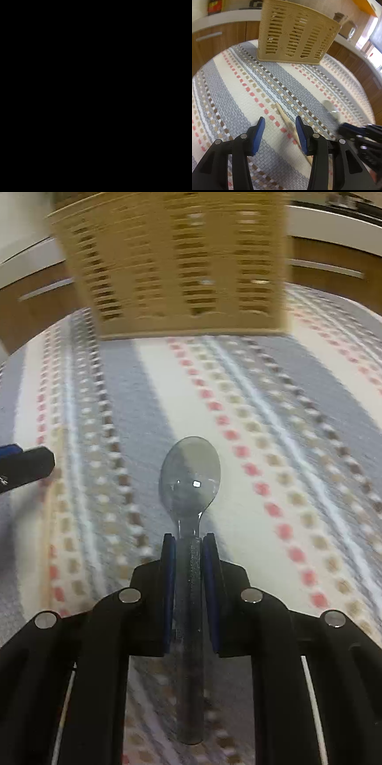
**Estimate the real-world distance between the striped woven cloth at (237, 90) and the beige slotted utensil basket at (295, 36). I need it in centimeters. Round it. Digits only.**
16

**Estimate the real-world distance between point (269, 155) and the wooden chopstick at (288, 121). I need it in centimeters. Round it. Digits only.**
6

**Estimate the real-world distance between point (348, 53) and point (292, 154). I need it in centimeters. Round it. Digits only.**
76

**Estimate the real-world distance between point (301, 109) and point (236, 66). I need it in centimeters. Round it. Digits only.**
16

**Estimate the real-world distance between point (256, 63) and point (307, 76). I need it in centimeters. Round it. Digits only.**
12

**Depth reading at the beige slotted utensil basket at (295, 36)? I need it in centimeters. Round it. Digits only.**
16

